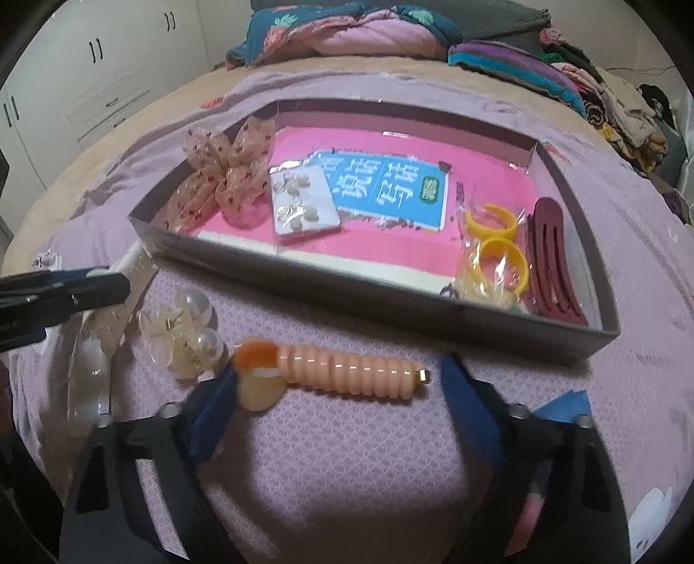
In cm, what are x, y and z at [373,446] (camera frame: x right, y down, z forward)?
(1.2, 6.6, 9.4)

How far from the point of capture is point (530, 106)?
44.0 cm

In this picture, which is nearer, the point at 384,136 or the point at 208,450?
the point at 208,450

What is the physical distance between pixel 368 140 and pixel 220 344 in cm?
23.0

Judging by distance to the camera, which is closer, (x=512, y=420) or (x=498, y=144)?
(x=512, y=420)

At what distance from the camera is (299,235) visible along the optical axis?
157mm

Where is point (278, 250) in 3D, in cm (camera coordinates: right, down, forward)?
(-4.0, -2.1, 15.8)

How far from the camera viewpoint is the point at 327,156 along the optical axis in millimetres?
223

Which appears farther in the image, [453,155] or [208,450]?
[453,155]

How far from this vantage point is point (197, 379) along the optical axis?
11.2cm

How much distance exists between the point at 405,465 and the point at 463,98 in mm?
521

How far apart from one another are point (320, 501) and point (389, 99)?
437mm

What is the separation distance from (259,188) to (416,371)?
0.487ft

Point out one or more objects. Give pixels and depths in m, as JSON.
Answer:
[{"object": "earring card", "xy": [304, 204], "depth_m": 0.165}, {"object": "grey tray", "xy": [391, 308], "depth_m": 0.110}, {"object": "maroon clip", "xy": [553, 265], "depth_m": 0.126}, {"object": "peach ribbed hair clip", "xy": [347, 373], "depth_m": 0.101}, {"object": "pearl flower clip", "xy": [187, 339], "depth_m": 0.106}, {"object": "sheer dotted bow", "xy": [226, 178], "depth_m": 0.175}]

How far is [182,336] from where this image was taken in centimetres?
10.5

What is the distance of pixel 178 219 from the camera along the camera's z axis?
16.7 cm

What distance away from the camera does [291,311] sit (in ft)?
0.43

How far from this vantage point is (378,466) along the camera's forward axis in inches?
3.51
